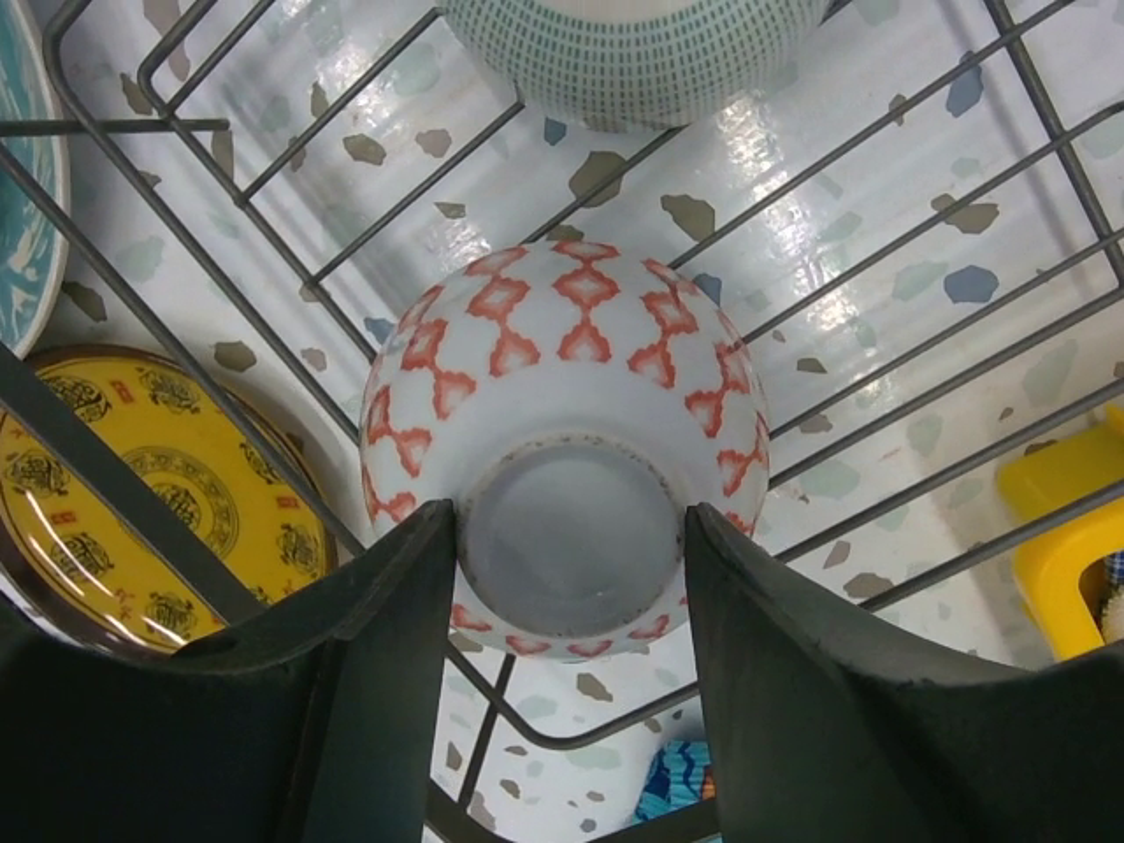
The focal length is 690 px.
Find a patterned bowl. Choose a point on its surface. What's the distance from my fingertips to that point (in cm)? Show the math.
Where the fingertips would meet: at (569, 515), depth ≈ 14.9 cm
Patterned bowl: at (540, 381), depth ≈ 14.7 cm
Forward = object depth - fingertip depth = 14.7 - 14.9 = -0.2 cm
Right of the fingertips ≈ -0.6 cm
Down from the fingertips ≈ -2.9 cm
Distance = √(forward² + right² + down²) = √((-0.2)² + (-0.6)² + (-2.9)²) = 3.0 cm
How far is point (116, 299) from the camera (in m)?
0.246
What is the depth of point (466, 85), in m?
0.206
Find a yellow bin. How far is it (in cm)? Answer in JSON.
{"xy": [1059, 569], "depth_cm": 17.9}
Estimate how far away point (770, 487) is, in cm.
24.3
